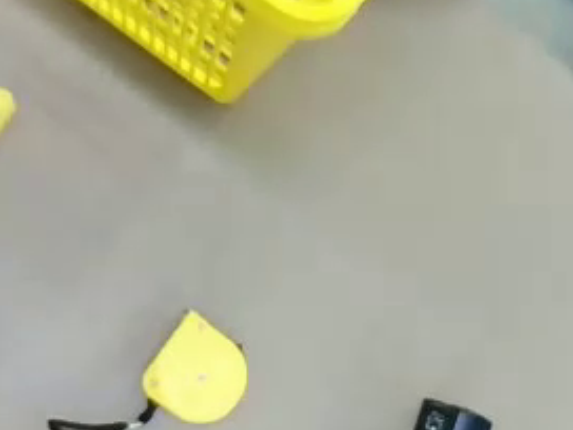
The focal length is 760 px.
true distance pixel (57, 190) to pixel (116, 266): 0.064 m.
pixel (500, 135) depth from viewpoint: 0.595 m.
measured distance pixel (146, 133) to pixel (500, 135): 0.278 m.
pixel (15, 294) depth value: 0.463 m.
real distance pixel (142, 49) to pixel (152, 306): 0.183 m.
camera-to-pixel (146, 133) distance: 0.516 m.
